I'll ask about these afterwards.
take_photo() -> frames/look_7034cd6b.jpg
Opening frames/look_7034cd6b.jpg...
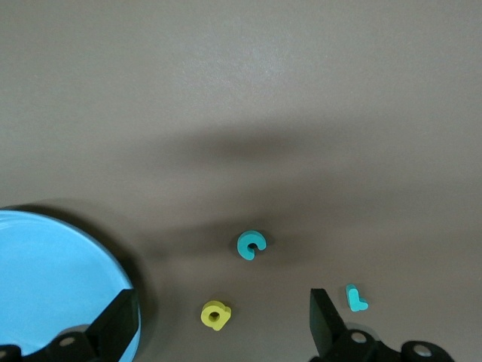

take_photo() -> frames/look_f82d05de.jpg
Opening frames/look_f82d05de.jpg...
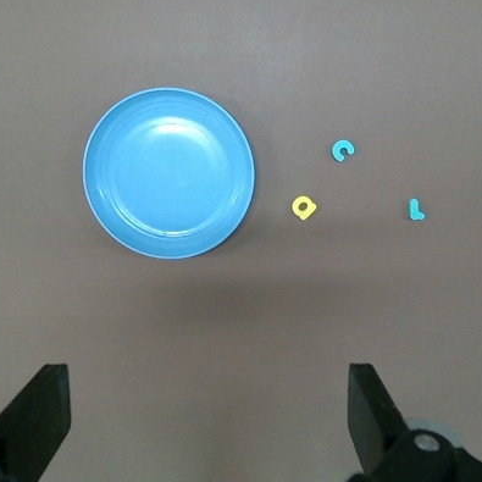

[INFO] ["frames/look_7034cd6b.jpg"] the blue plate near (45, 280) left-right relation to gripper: left
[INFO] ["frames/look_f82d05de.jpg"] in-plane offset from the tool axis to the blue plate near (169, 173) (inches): 3 to the left, then 2 up
